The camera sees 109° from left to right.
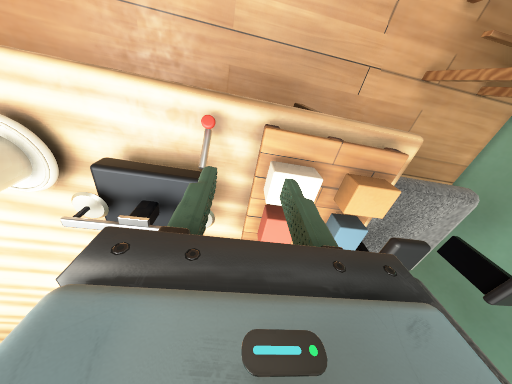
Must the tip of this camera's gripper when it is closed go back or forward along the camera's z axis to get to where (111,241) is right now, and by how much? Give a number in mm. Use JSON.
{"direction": "back", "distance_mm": 97}

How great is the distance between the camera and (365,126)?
0.330 m

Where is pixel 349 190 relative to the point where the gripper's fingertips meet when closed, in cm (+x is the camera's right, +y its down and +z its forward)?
(16.5, 0.5, 15.7)

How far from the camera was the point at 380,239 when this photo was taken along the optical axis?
2.423 ft

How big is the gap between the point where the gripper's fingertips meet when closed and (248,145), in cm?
19.6

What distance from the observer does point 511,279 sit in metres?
0.560

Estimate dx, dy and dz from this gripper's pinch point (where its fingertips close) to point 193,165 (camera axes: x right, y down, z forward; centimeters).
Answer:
(-11.5, -4.3, 19.4)

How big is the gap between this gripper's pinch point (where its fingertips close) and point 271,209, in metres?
0.195

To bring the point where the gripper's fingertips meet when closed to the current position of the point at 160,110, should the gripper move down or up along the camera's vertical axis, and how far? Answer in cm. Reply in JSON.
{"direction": "up", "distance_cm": 12.5}

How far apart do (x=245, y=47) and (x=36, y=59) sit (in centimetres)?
81.1

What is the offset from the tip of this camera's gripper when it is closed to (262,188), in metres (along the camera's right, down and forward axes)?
(0.017, 0.001, 0.182)

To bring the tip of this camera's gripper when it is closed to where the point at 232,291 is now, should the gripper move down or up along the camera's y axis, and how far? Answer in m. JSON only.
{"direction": "down", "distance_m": 0.035}

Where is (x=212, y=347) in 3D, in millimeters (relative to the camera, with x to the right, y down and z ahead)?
(-9, 33, 38)

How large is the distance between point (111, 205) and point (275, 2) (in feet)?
3.304

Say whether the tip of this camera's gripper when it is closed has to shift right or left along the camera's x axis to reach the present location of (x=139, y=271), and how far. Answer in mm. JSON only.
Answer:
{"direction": "left", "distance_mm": 27}

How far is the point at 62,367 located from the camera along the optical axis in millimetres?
32

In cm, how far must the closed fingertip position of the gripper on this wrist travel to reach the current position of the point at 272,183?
12.9

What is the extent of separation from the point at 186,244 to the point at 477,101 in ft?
5.548

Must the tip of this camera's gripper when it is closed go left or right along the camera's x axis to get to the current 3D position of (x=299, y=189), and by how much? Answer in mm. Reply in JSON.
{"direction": "right", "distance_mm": 38}

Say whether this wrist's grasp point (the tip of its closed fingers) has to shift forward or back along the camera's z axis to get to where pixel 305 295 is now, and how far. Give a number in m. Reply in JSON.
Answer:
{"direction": "back", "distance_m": 0.099}
